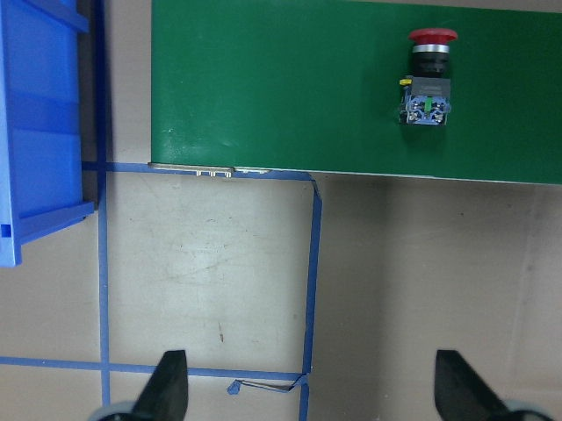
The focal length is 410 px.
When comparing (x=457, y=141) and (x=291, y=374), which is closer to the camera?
(x=457, y=141)

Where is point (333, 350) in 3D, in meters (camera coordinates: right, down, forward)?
(0.058, 0.162, 0.477)

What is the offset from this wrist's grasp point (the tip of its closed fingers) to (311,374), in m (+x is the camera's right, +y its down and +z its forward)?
(0.021, 0.134, 0.321)

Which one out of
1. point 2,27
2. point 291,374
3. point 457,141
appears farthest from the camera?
point 291,374

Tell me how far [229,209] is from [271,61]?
0.166m

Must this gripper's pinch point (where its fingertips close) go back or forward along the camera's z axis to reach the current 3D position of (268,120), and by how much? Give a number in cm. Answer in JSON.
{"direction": "forward", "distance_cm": 20.9}

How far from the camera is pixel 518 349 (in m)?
0.475

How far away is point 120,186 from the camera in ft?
1.470

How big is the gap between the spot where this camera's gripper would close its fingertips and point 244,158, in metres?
0.243

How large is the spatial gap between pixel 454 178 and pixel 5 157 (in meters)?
0.374

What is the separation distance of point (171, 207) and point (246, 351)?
0.189 meters

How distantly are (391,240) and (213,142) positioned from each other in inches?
8.80

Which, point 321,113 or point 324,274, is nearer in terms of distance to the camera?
point 321,113

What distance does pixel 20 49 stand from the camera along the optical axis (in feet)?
1.090

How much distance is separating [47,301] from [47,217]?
154mm

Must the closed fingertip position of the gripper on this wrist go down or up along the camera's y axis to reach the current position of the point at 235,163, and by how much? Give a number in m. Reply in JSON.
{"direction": "up", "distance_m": 0.102}

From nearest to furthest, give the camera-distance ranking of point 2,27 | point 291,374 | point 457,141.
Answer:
point 2,27, point 457,141, point 291,374

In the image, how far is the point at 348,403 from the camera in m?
0.488

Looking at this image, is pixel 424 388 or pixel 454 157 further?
pixel 424 388

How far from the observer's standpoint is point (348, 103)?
1.201ft

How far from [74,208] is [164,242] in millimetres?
99

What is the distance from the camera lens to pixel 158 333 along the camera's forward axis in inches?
18.73

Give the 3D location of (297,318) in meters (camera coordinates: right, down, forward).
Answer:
(0.016, 0.123, 0.471)

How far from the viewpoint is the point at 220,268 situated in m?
0.462

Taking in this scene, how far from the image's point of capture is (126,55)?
425 millimetres

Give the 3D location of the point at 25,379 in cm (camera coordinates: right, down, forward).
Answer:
(-31.1, 20.1, 48.7)

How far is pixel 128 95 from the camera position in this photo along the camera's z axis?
432 mm
